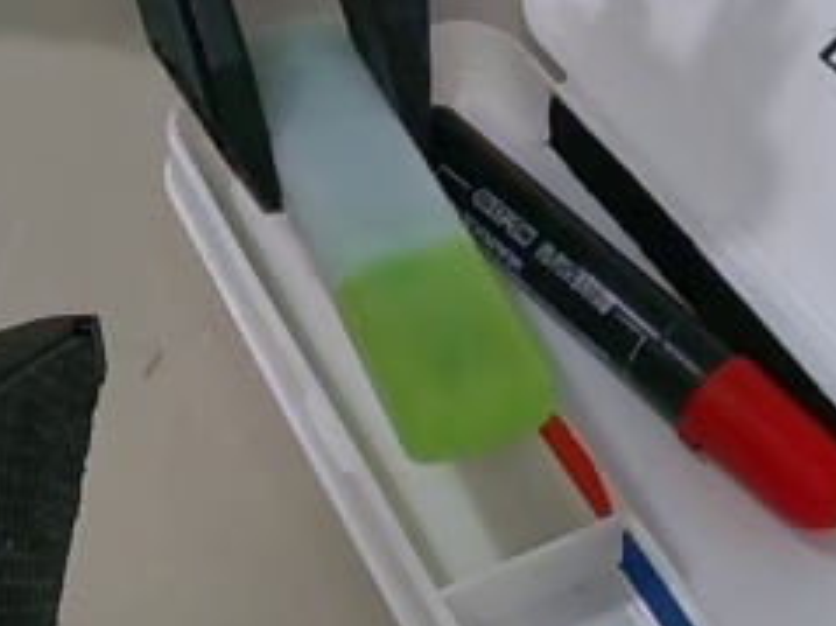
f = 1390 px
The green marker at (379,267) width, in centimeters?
roughly 2.6cm

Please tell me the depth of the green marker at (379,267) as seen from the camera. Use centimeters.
Looks like 23.6cm.

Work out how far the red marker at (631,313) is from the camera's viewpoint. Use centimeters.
26.8cm or so.

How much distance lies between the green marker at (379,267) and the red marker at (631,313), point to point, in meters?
It comes to 0.057m.

